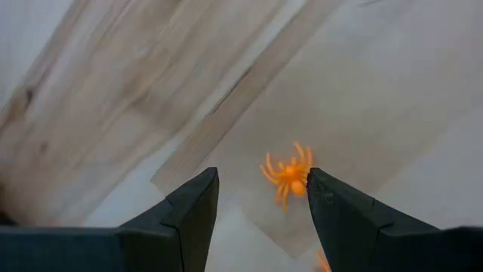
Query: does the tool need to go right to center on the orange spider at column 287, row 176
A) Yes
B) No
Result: A
